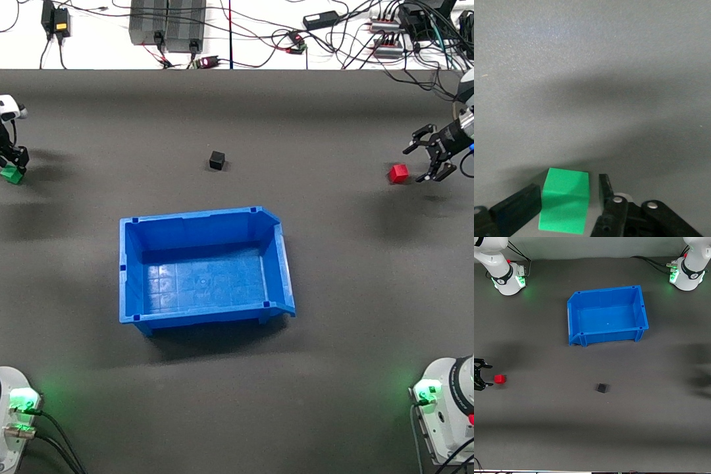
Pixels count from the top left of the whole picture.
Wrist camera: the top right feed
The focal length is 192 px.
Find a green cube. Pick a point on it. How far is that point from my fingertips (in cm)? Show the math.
Where the fingertips would meet: pixel (569, 192), depth ≈ 16.4 cm
Green cube: pixel (565, 204), depth ≈ 13.8 cm
Forward = object depth - fingertip depth = 13.8 - 16.4 = -2.6 cm
Right of the fingertips ≈ -0.1 cm
Down from the fingertips ≈ -0.2 cm
Total distance = √(forward² + right² + down²) = √((-2.6)² + (-0.1)² + (-0.2)²) = 2.6 cm
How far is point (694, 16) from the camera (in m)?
0.14
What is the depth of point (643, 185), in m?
0.17
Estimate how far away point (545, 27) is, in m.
0.14
